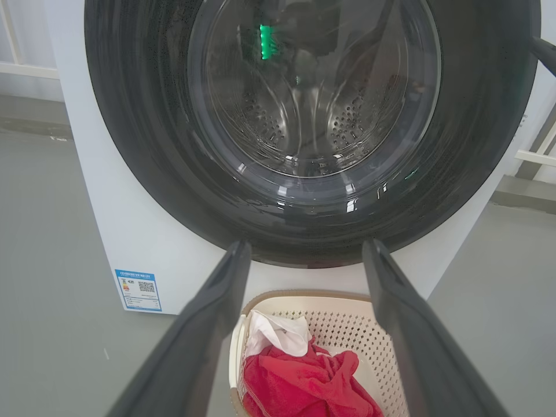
How far away does point (103,21) sit from the point where this was shot? Tell me briefly.
Its depth is about 26.3 centimeters.

Now find how far point (494,61) is from the big white washing machine at (155,254). Tell me briefly.
Approximately 52.7 centimeters.

From this vantage point, how far off is the washing machine door at (311,86)? Tell me briefly.
It's about 35.6 centimeters away.

closer to camera: the big white washing machine at (155,254) or point (347,205)? Tell me briefly.
Point (347,205) is in front.

Depth-wise, point (494,61) or point (324,367): which comes first? Tell me briefly.
Point (494,61), I think.

Quick one: point (330,77) or point (83,282), which is farther out from the camera? Tell me briefly.
I'd go with point (83,282).

Need depth of point (137,260) from the camera. Tell me briefly.
It's about 49.0 centimeters away.

